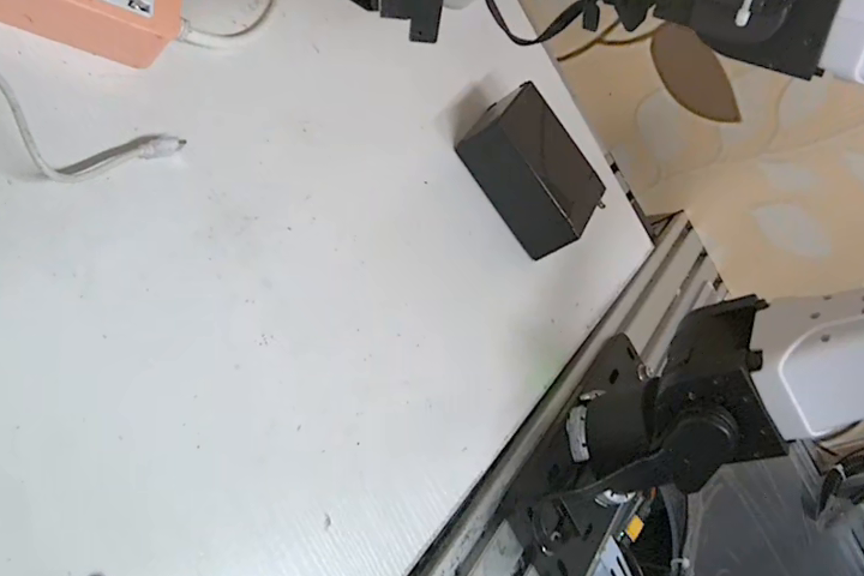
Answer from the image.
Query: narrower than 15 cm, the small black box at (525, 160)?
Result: Yes
